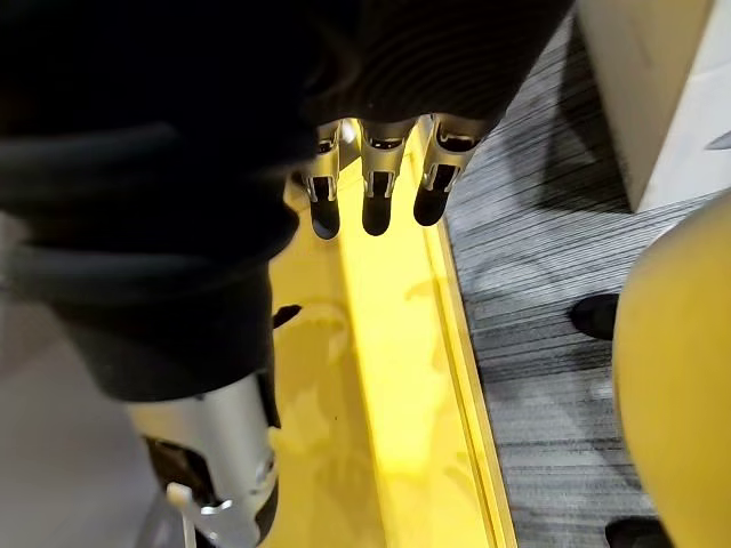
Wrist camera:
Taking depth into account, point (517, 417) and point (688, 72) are 50 cm apart.
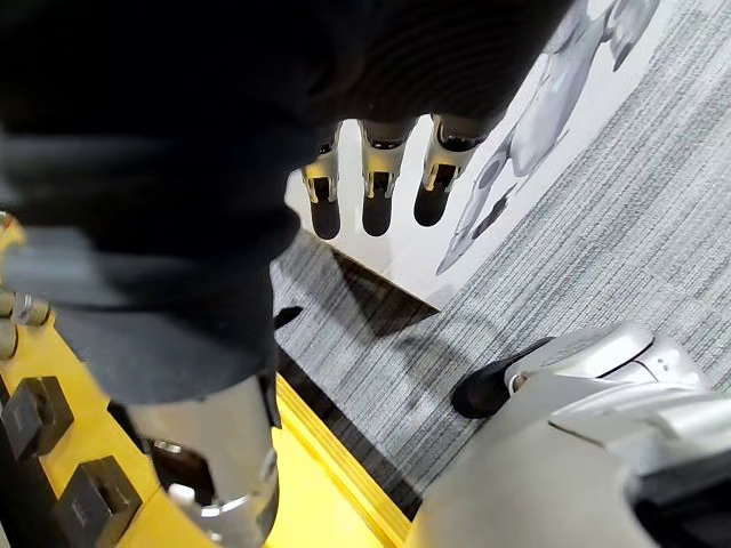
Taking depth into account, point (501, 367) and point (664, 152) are 38 cm apart.
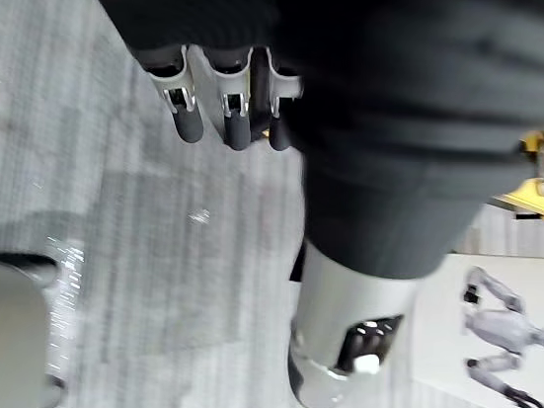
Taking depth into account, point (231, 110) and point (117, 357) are 58 cm apart.
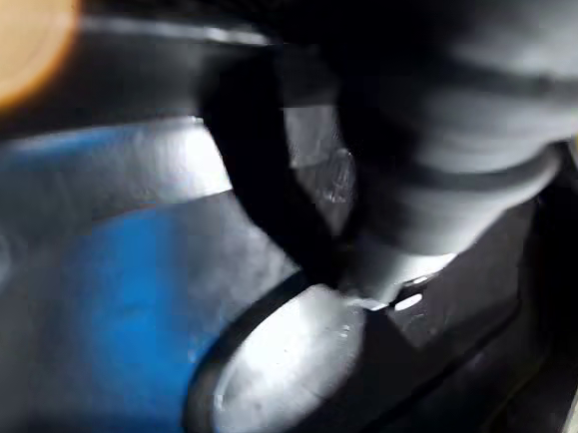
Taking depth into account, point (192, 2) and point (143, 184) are 4 cm apart.
